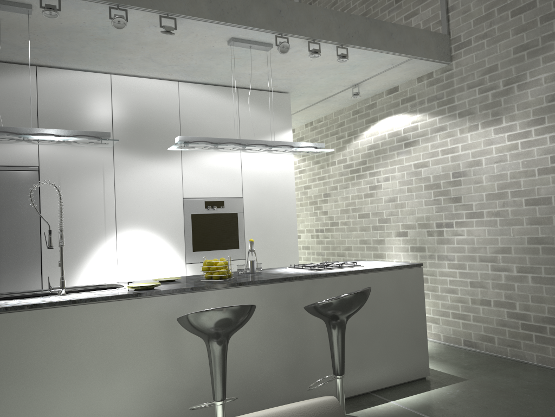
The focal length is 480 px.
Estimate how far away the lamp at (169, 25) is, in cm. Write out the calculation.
Edge pixels: (168, 15), (168, 35)
Real size: about 15.1 cm
Apparent size = 35 - 15 = 20 px
Distance = focal length * real size / apparent size = 480 * 15.1 / 20 = 362.4 cm
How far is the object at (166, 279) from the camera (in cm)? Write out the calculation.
Edge pixels: (153, 279), (180, 278)
Real size: about 21.5 cm
Apparent size = sqrt((180 - 153)^2 + (279 - 278)^2) = 27 px
Distance = focal length * real size / apparent size = 480 * 21.5 / 27 = 382.2 cm
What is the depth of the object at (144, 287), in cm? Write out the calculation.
Edge pixels: (128, 288), (159, 285)
Real size: about 20.9 cm
Apparent size = sqrt((159 - 128)^2 + (288 - 285)^2) = 31 px
Distance = focal length * real size / apparent size = 480 * 20.9 / 31 = 323.6 cm
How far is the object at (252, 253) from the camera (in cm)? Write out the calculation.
Edge pixels: (251, 238), (251, 273)
Real size: about 28.7 cm
Apparent size = 273 - 238 = 35 px
Distance = focal length * real size / apparent size = 480 * 28.7 / 35 = 393.6 cm
